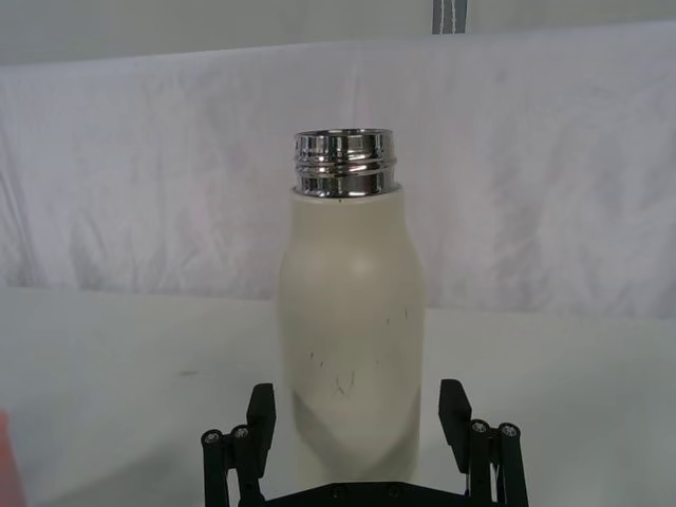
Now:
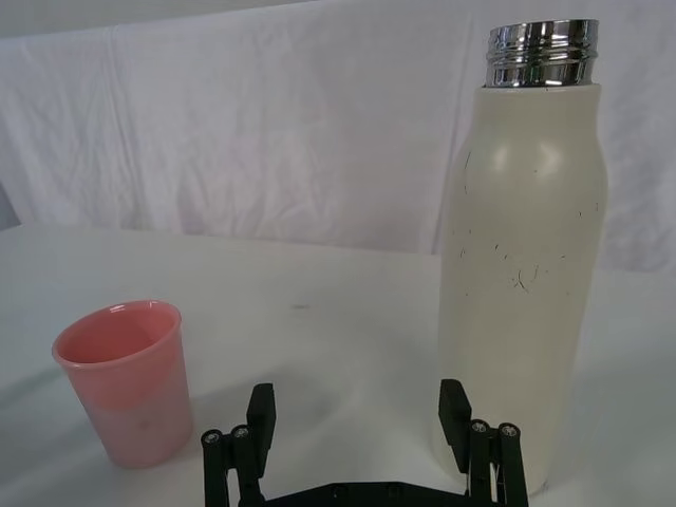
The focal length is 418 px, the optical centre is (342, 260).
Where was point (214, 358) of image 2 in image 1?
[82, 446]
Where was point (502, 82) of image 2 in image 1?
[309, 191]
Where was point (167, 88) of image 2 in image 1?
[52, 134]
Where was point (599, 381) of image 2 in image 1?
hidden
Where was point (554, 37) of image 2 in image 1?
[349, 151]
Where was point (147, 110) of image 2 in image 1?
[31, 157]
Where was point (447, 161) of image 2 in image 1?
hidden
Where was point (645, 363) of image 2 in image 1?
[519, 414]
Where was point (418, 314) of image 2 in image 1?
hidden
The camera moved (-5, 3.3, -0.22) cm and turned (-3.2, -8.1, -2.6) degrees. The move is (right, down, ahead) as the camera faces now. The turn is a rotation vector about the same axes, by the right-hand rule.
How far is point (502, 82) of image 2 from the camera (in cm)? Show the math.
Match in image 1: (309, 191)
Lens distortion: small
Corrected for the turn = (309, 191) rotated by (3.2, 8.1, 2.6) degrees = (372, 167)
Parallax in x = 372 − 502 = -130 px
Pixels from centre = 372 − 342 = 30 px
Depth = (focal length × move right − pixels from centre × move ahead) / parallax = (418 × (-5) − 30 × (-0.22)) / (-130) = (-2090 − (-6.6)) / (-130) = -2083.4 / (-130) = 16.0 cm
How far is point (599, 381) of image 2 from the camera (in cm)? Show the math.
Match in image 1: hidden, so can't triangulate
Estimated depth ≈ 29.9 cm
